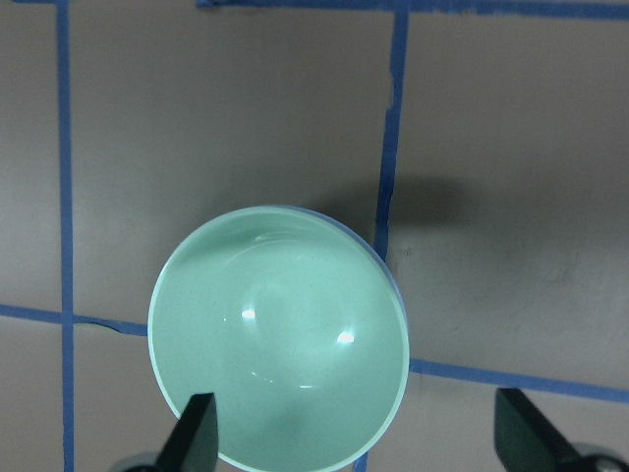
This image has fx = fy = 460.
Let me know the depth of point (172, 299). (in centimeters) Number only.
27.1
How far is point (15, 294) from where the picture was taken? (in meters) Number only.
0.361
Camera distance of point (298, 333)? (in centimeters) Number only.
32.4
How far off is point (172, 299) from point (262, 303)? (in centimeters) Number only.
7.3
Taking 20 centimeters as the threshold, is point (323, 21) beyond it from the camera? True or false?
true
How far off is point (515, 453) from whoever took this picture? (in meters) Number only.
0.131
